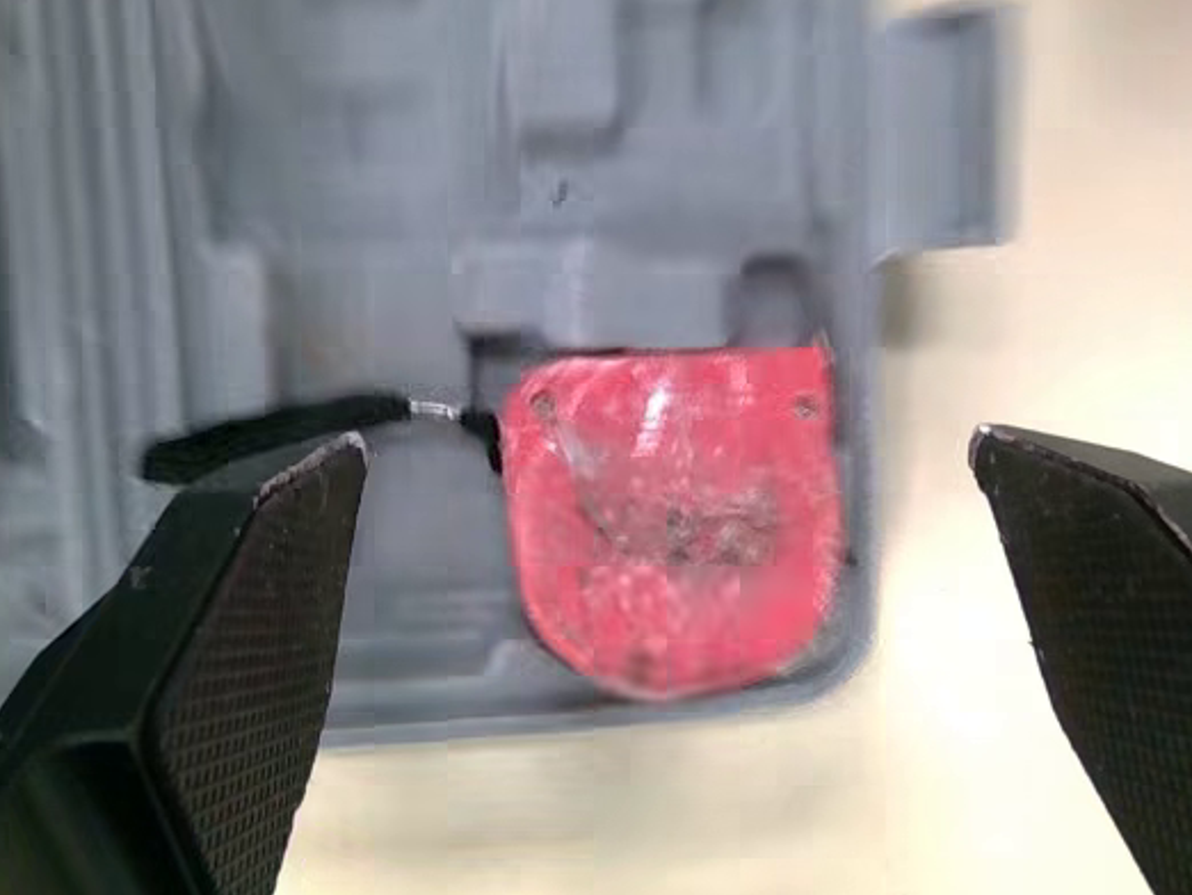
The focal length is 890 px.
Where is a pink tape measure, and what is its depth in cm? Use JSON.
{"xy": [672, 510], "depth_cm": 15.2}
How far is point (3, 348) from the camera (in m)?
0.144
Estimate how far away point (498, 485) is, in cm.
16.5
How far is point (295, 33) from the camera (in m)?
0.150
